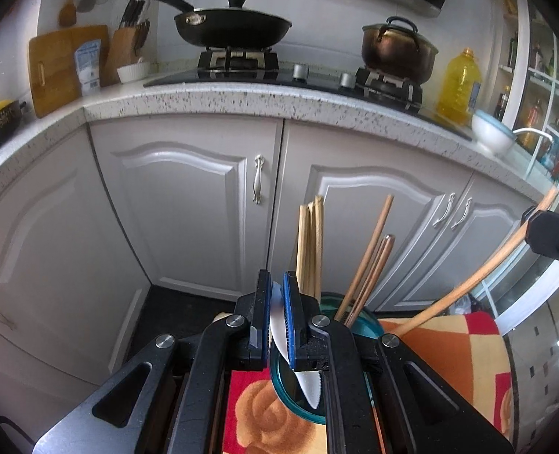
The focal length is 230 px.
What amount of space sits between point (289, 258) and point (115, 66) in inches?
34.39

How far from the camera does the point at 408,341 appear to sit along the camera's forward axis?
0.294 meters

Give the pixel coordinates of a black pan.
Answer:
(234, 25)

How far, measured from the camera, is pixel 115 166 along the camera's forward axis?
1.373 feet

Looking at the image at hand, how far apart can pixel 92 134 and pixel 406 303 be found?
1.149 meters

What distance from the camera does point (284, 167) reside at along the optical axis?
0.416m

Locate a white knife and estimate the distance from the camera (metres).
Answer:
(309, 386), 0.121 metres

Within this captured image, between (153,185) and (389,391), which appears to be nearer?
(389,391)

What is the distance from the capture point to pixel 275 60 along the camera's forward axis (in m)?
0.503

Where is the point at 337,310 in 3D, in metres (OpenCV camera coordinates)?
(0.056, 0.080, 0.202)

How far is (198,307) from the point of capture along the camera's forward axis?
2.594 ft

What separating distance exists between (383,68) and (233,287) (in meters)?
0.810

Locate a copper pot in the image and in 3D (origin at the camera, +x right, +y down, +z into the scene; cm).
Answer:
[399,50], at (30.6, -44.0, 37.7)

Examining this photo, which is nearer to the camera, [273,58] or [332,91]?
[332,91]

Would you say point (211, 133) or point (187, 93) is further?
point (211, 133)

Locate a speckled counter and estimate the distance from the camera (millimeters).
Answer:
(242,98), 305 millimeters

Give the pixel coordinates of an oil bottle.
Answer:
(458,83)

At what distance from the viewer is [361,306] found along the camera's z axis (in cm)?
19.1

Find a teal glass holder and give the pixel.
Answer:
[366,326]

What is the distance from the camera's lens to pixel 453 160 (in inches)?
14.02

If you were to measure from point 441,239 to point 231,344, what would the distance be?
650 mm

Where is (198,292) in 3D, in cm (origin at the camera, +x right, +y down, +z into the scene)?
(-29.8, 24.4, 77.7)

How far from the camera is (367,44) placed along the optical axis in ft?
1.418
